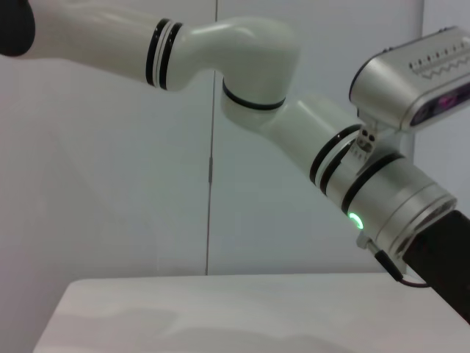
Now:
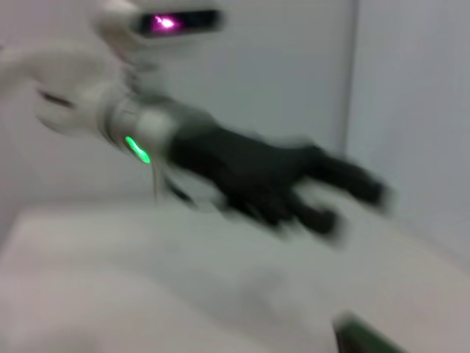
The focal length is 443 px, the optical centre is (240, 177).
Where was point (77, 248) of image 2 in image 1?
[135, 327]
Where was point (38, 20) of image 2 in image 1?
[114, 99]
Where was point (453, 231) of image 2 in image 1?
out of view
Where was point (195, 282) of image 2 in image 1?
out of view
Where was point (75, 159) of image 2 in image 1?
[130, 237]
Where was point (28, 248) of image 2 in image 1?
[82, 324]
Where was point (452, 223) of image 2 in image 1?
out of view
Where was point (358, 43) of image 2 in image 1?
[421, 133]
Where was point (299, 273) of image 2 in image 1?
out of view
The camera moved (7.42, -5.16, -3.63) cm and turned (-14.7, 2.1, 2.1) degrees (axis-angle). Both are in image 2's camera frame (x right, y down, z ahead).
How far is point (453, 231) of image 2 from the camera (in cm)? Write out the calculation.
In image 1: out of view, so can't triangulate
Depth by eye ≈ 62.8 cm
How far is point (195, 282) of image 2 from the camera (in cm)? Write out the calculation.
In image 1: out of view, so can't triangulate
Depth by eye ≈ 51.8 cm
